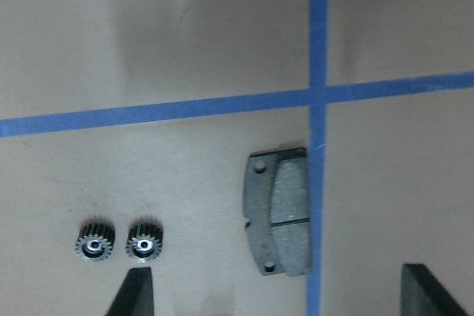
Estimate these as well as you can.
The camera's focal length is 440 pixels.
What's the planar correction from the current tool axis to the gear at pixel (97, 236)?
left by 9.7 cm, then down by 2.2 cm
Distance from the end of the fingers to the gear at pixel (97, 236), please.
approximately 13.8 cm
